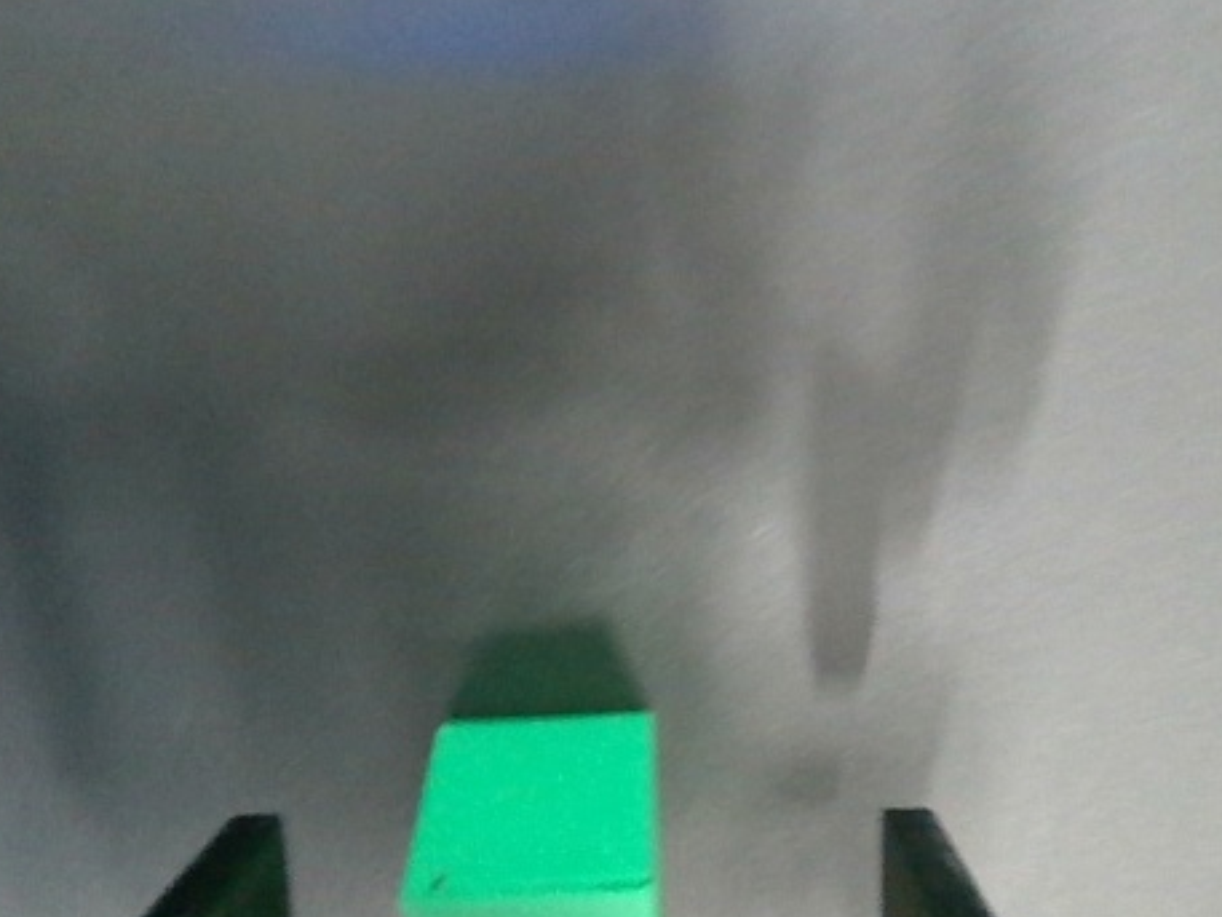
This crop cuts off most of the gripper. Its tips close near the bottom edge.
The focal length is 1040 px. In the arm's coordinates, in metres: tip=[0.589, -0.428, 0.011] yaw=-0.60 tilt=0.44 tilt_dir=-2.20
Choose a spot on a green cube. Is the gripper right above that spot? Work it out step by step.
Green cube: pixel (538, 878)
Going straight down, the gripper lands at: (587, 881)
Offset right in the picture ≈ -0.004 m
Offset up in the picture ≈ 0.022 m
Picture right, in the arm's axes = (cos(yaw), sin(yaw)) = (cos(-0.60), sin(-0.60)) = (0.825, -0.565)
Picture up, in the arm's axes = (-sin(yaw), cos(yaw)) = (0.565, 0.825)
Move = offset right × picture right + offset up × picture up = -0.004 × (0.825, -0.565) + 0.022 × (0.565, 0.825) = (0.009, 0.020) m
Target = tip + move = (0.589, -0.428) + (0.009, 0.020) = (0.598, -0.408) m
Distance to move = √(0.009² + 0.020²) = 0.022 m
Lined up (within 0.02 m)? 0.022 ≥ 0.02, so no
